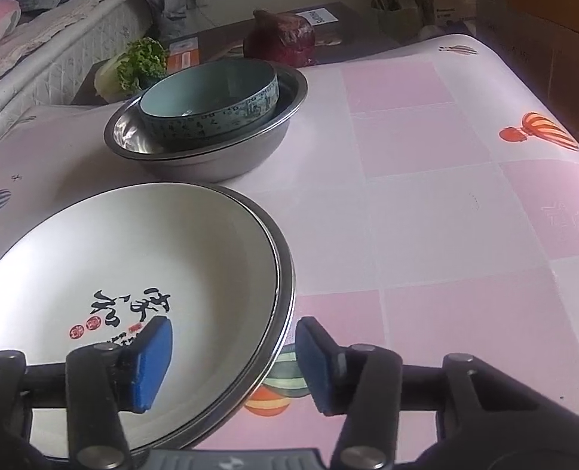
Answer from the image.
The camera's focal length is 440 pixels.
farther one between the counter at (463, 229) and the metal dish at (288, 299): The counter.
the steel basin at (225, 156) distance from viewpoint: 12.0 inches.
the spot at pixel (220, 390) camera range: 6.6 inches.
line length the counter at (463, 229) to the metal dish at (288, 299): 5.2 inches.
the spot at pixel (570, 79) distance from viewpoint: 29.6 inches.
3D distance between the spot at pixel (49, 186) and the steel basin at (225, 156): 8.1 inches.
